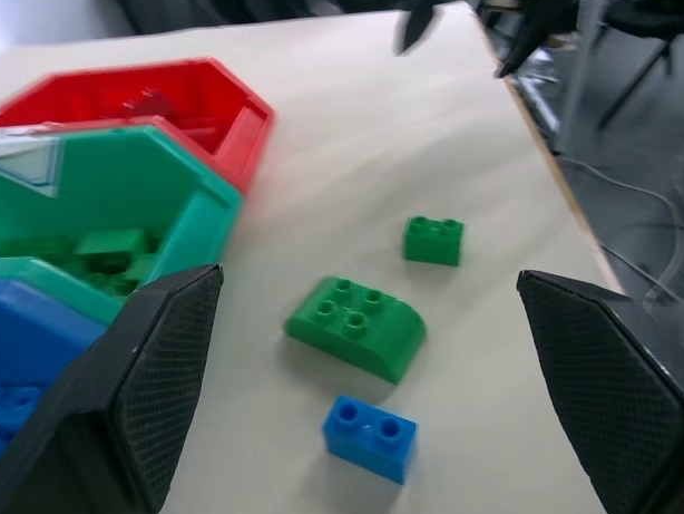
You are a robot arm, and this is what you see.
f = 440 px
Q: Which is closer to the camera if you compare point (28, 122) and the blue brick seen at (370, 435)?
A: blue brick seen at (370, 435)
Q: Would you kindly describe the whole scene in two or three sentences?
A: Two green toy bricks and one blue one lie on a pale tabletop, between the dark fingers of a gripper. On the left are red, green and blue plastic bins, with bricks of matching colours visible in the green and blue ones. Beyond the table's right edge, there is a grey floor with cables and dark furniture legs.
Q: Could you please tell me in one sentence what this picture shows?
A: A gripper's two black fingers are open above a pale table with green and blue toy bricks on it, beside red, green and blue bins.
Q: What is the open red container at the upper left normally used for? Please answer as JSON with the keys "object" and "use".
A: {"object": "red plastic bin", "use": "storing and sorting small items"}
